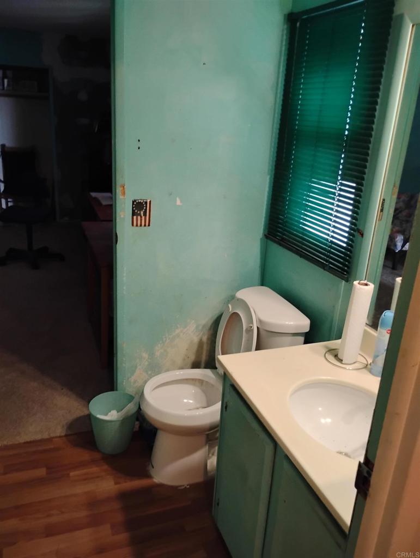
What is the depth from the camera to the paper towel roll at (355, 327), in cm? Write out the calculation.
Edge pixels: (364, 281), (345, 364)
Real span across the line of sight ~ 28.9 cm
Span in the image = sqrt((364 - 345)**2 + (364 - 281)**2) = 85 px
Focal length ~ 450 px
Depth = focal length * real span / span in the image = 450 * 28.9 / 85 = 153.0 cm
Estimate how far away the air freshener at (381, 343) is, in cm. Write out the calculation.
Edge pixels: (388, 310), (374, 375)
Real span across the line of sight ~ 21.9 cm
Span in the image = sqrt((388 - 374)**2 + (375 - 310)**2) = 66 px
Depth = focal length * real span / span in the image = 450 * 21.9 / 66 = 149.3 cm
